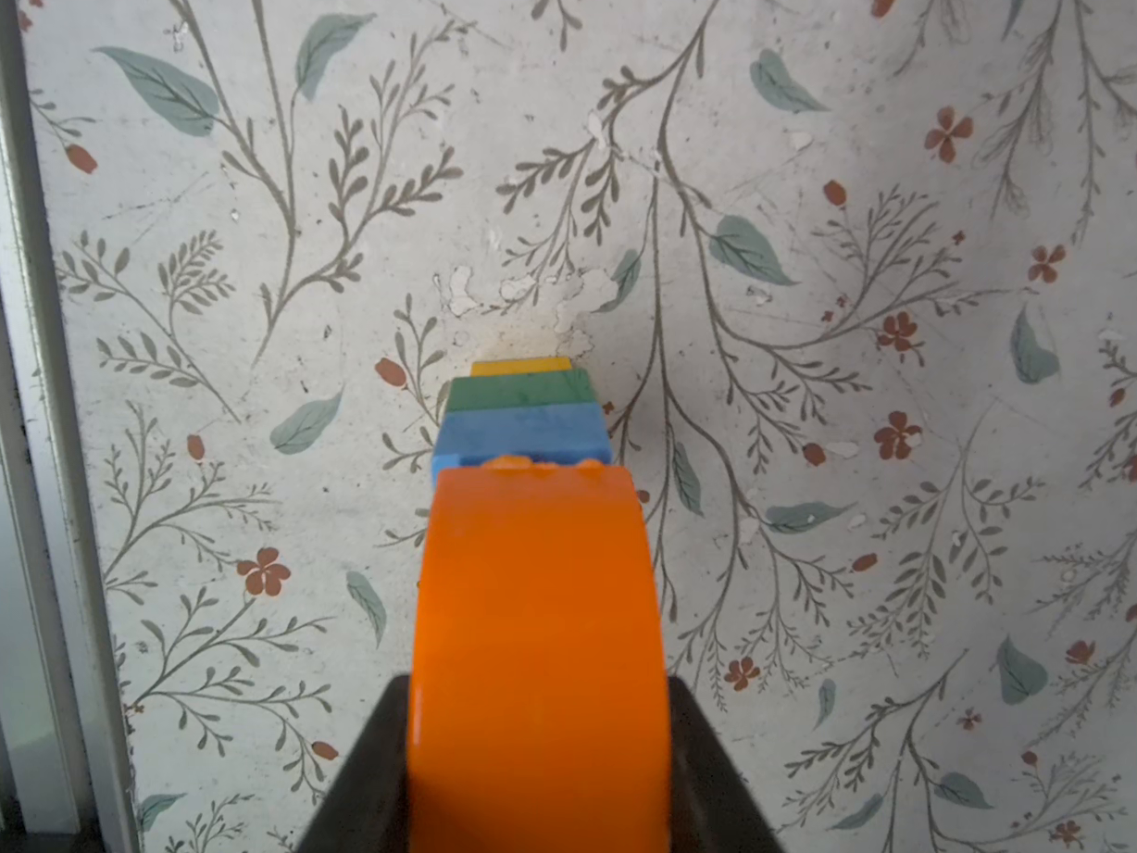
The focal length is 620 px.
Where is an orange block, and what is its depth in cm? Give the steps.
Position in the image: (540, 753)
Endpoints: (411, 694), (666, 689)
Span in pixels = sqrt((666 - 411)**2 + (694 - 689)**2) = 255 px
Physical span ~ 3.2 cm
Depth = focal length * physical span / span in pixels = 620 * 3.2 / 255 = 7.8 cm
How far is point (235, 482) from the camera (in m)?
0.213
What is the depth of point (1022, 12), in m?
0.179
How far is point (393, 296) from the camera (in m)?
0.196
